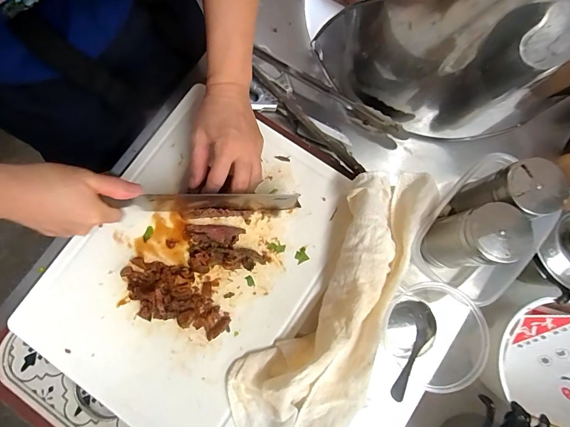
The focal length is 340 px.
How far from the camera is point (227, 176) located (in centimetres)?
38.1

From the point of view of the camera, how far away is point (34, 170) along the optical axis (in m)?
0.299

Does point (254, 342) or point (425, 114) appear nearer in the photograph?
point (254, 342)

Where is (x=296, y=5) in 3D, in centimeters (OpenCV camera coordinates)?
(1.7, -32.4, 53.6)

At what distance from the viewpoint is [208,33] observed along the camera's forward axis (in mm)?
358

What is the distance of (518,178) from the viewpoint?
386 millimetres

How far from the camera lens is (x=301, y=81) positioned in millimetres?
492

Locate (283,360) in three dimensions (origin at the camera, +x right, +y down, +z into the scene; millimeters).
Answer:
(-3, 172, 400)

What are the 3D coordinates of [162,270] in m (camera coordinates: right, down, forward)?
(-0.153, 0.071, 0.410)

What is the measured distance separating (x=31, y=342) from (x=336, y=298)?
37.6 centimetres

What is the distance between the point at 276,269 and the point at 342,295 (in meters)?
0.086

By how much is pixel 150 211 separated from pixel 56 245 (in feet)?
0.443

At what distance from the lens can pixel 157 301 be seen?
393mm

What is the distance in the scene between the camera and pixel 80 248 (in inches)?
16.23

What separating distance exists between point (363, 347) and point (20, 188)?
396 mm

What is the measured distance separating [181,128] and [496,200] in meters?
0.387

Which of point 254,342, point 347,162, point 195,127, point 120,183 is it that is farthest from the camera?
point 347,162

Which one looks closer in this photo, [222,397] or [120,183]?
[120,183]

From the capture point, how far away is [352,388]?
0.400m

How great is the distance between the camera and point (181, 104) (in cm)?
46.1

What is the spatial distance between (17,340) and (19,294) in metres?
0.058

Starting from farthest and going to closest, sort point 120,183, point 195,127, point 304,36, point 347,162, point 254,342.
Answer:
point 304,36
point 347,162
point 254,342
point 195,127
point 120,183

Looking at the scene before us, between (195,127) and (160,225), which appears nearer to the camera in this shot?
(195,127)
